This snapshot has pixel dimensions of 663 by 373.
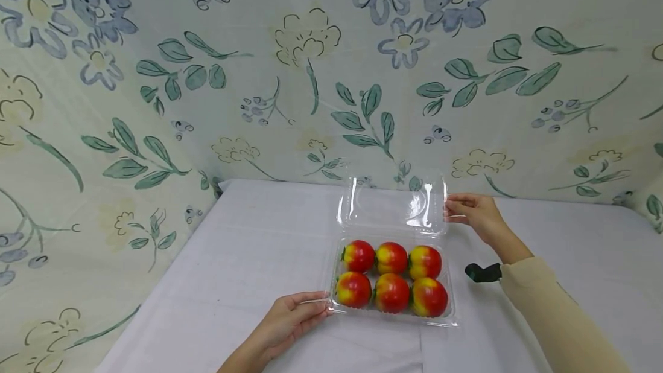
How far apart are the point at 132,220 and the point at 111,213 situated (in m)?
0.046

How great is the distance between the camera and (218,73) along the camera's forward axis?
0.558 m

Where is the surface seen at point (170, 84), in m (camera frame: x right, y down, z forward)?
(-0.340, -0.239, 0.585)

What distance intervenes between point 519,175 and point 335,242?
17.73 inches

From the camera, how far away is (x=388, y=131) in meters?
0.611

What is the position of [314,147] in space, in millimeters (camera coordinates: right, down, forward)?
(-40, -103, 668)

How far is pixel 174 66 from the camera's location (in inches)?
21.82

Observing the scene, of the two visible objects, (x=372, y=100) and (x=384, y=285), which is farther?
(x=372, y=100)

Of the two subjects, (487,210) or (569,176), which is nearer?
(487,210)

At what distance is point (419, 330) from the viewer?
1.622 ft

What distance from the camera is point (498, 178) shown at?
66.1 cm

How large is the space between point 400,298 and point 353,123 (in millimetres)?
381

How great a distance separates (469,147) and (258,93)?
0.464 meters

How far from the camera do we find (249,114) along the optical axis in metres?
0.609

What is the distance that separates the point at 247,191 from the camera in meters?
0.766

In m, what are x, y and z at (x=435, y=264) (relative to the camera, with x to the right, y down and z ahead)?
(0.189, 0.157, 0.525)

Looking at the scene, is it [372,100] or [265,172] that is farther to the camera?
[265,172]

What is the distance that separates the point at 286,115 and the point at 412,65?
0.901 ft

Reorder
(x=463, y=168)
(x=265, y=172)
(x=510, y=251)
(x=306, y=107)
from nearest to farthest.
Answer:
(x=510, y=251) → (x=306, y=107) → (x=463, y=168) → (x=265, y=172)

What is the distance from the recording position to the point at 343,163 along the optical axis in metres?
0.686

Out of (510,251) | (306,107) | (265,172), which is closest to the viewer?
(510,251)

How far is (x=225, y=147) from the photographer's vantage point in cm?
72.1

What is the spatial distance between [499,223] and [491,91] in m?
0.262
